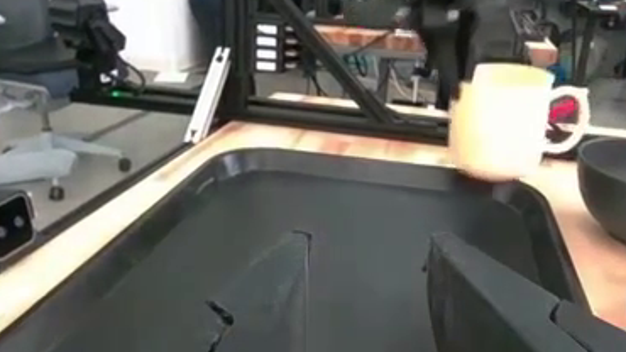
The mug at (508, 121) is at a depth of 492mm.
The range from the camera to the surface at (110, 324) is 381mm.
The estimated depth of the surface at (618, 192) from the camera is 453mm.
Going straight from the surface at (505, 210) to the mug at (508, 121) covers 109mm.
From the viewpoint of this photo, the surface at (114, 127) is 3174mm away.
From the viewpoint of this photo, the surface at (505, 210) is 557mm away.
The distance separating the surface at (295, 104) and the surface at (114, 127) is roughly 2584mm.
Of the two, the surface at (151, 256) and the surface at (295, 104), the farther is the surface at (295, 104).
